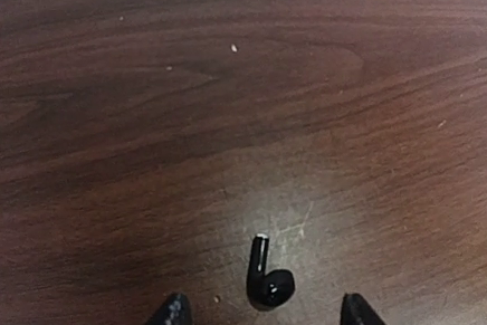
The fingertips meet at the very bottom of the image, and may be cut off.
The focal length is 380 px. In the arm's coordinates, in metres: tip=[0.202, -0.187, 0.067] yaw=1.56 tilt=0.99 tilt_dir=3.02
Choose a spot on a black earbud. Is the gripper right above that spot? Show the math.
Black earbud: at (270, 289)
Going straight down, the gripper lands at: (243, 317)
Offset right in the picture ≈ 0.009 m
Offset up in the picture ≈ 0.011 m
Picture right, in the arm's axes = (cos(yaw), sin(yaw)) = (cos(1.56), sin(1.56)) = (0.011, 1.000)
Picture up, in the arm's axes = (-sin(yaw), cos(yaw)) = (-1.000, 0.011)
Move = offset right * picture right + offset up * picture up = 0.009 * (0.011, 1.000) + 0.011 * (-1.000, 0.011) = (-0.011, 0.009) m
New position = tip + move = (0.202, -0.187) + (-0.011, 0.009) = (0.191, -0.178) m
Length of the move = sqrt((-0.011)^2 + 0.009^2) = 0.014 m
Lined up (within 0.02 m)? 0.014 < 0.02, so yes
